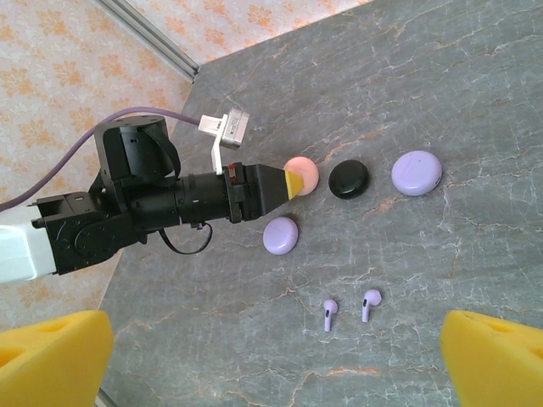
Operator: Suppose the earbud at pixel (372, 297) gets towed away from the purple disc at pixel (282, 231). Which side of the earbud at pixel (372, 297) is at the front, left or right?
Robot: right
Operator: If I'm facing the camera, should I look to my left or right of the purple disc to find the earbud at pixel (372, 297)?
Robot: left
Operator: If the image is covered over from the top downward, is the earbud at pixel (372, 297) hidden before the purple disc?
Robot: no
